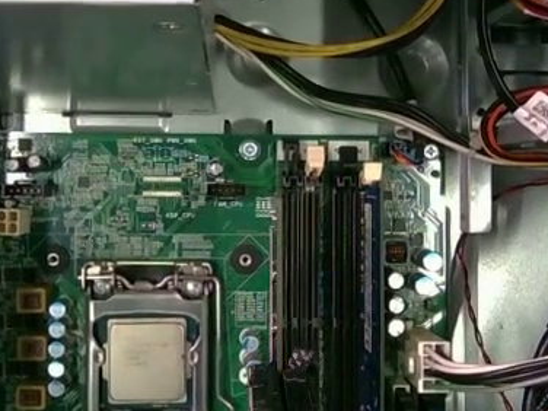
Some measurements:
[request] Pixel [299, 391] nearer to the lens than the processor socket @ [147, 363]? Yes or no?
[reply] yes
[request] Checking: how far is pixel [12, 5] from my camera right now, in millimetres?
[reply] approx. 85 mm
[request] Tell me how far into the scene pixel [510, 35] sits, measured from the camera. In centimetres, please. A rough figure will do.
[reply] approx. 24 cm
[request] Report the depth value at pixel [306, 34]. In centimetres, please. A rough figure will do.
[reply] approx. 24 cm
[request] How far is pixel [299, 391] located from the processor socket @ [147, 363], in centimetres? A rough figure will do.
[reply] approx. 10 cm
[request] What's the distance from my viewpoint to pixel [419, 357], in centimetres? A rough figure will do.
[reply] approx. 21 cm
